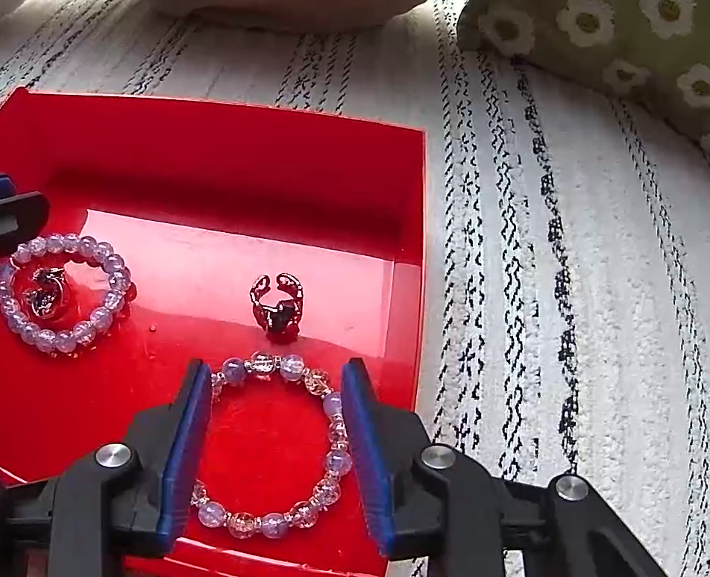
Along the viewing direction, how far away is point x=356, y=124?
0.182 m
distance camera the red tray at x=200, y=171
0.205 m
Can you tell how far point x=439, y=188 is from the camera?
0.239 m
Depth-wise, point x=200, y=499 or point x=486, y=398: which comes first?
point x=200, y=499
Which of these two is further from the camera: point x=593, y=204, point x=281, y=160?
point x=593, y=204
